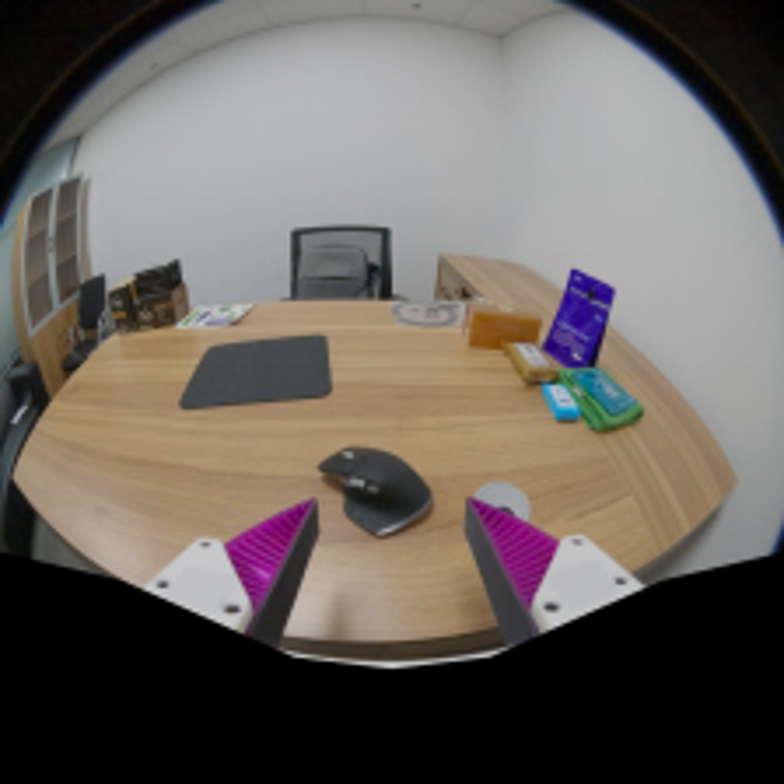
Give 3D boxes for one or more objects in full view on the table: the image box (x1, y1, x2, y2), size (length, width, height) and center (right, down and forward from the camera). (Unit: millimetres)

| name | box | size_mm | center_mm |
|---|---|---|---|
| black computer mouse | [318, 448, 434, 536] | [103, 72, 43] | [-17, 94, 300] |

